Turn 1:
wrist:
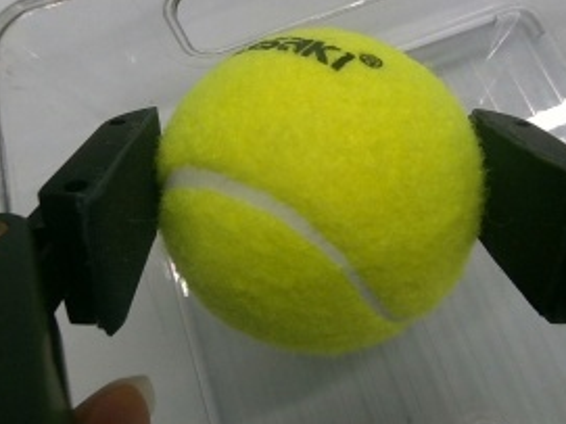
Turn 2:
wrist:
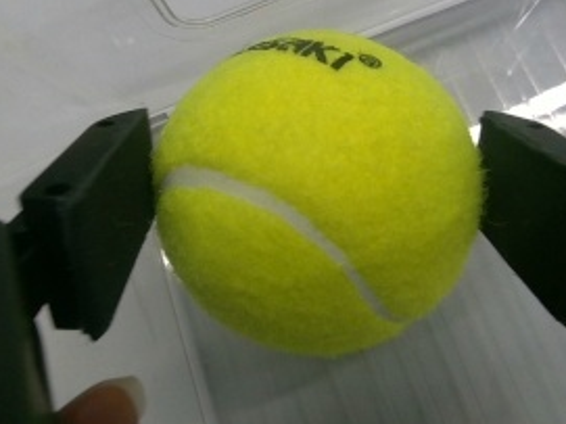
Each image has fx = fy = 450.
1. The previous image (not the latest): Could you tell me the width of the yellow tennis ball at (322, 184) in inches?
~2.6 inches
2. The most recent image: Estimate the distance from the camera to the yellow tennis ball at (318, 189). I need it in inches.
~3.0 inches
